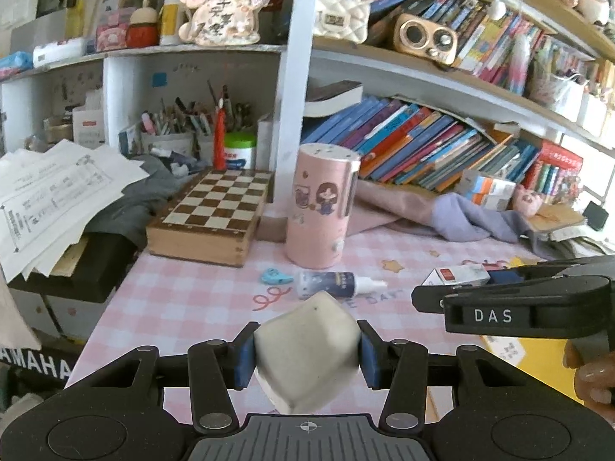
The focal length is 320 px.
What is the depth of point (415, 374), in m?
0.08
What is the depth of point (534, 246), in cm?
61.7
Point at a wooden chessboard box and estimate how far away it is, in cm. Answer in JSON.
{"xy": [210, 221], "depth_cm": 43.6}
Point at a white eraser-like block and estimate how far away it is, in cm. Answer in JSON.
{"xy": [307, 348], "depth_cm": 12.1}
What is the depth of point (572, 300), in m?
0.09
